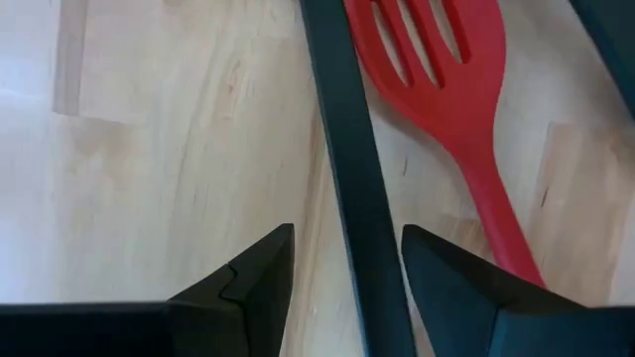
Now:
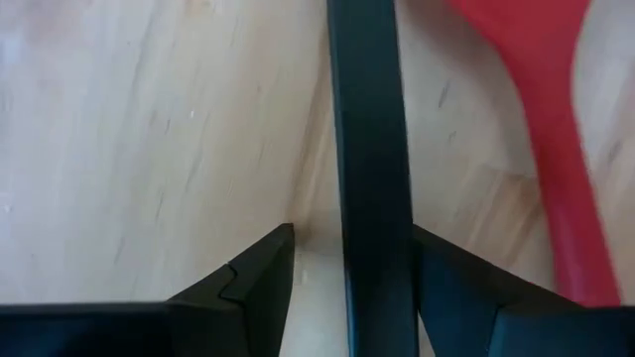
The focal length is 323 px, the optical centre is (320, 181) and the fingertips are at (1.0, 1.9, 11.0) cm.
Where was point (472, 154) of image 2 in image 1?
[434, 206]
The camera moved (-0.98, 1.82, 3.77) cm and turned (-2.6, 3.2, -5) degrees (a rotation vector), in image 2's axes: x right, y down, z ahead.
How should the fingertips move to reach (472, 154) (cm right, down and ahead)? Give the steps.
Same point in image 1: (434, 206)
Lens distortion: small
Without the rotation = (434, 206) rotated by (2.6, -3.2, 5) degrees = (412, 200)
Disparity in x = 412 - 472 = -60 px
Pixels from centre = 412 - 320 = 92 px
Depth = (focal length × move right - pixels from centre × move ahead) / disparity = (323 × (-0.98) - 92 × 3.77) / (-60) = (-316.54 - 346.84) / (-60) = -663.38 / (-60) = 11.1 cm
Right of the camera = (x - centre x) × depth / focal length = (472 - 320) × 11.1 / 323 = 5.2 cm
Down from the camera = (y - centre y) × depth / focal length = (154 - 181) × 11.1 / 323 = -0.9 cm
Offset = (right, down, depth) - fingertips = (5.2, -0.9, 11.1) - (1.0, 1.9, 11.0) = (4.2, -2.8, 0.1) cm
Is that point where the fingertips would close? no
